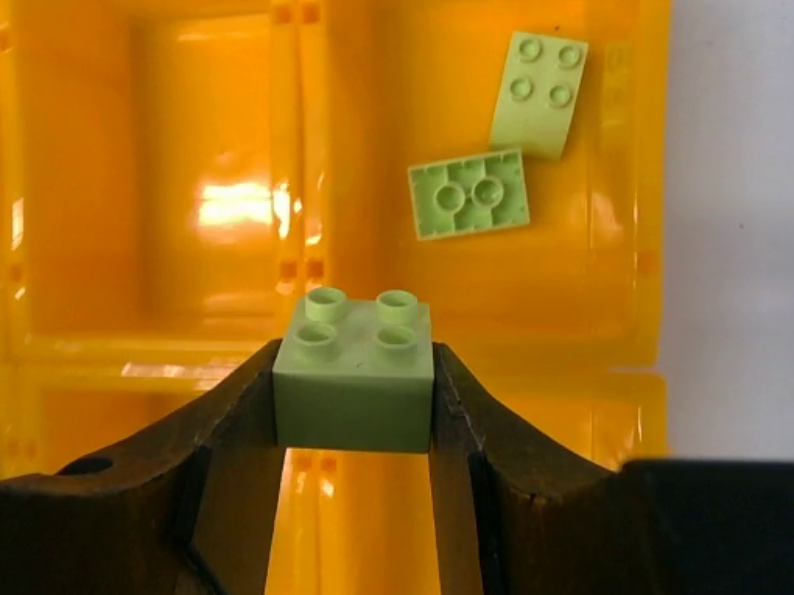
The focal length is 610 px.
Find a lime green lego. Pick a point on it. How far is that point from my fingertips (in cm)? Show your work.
Where the fingertips would meet: at (358, 356), depth: about 14.9 cm
Lime green lego: at (355, 360), depth: about 12.4 cm
Forward = object depth - fingertip depth = 12.4 - 14.9 = -2.5 cm
Right of the fingertips: about 0.0 cm
Down from the fingertips: about -0.2 cm
Distance = sqrt(forward^2 + right^2 + down^2) = sqrt((-2.5)^2 + 0.0^2 + (-0.2)^2) = 2.5 cm
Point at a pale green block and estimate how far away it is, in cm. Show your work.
Location: (542, 73)
Edge pixels: (524, 151), (551, 38)
Apparent size = sqrt((551 - 524)^2 + (151 - 38)^2) = 116 px
Real size: about 4.7 cm
Distance from the camera = focal length * real size / apparent size = 610 * 4.7 / 116 = 24.7 cm
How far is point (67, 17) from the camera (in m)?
0.250
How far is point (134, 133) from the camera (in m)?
0.295
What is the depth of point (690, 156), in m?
0.261
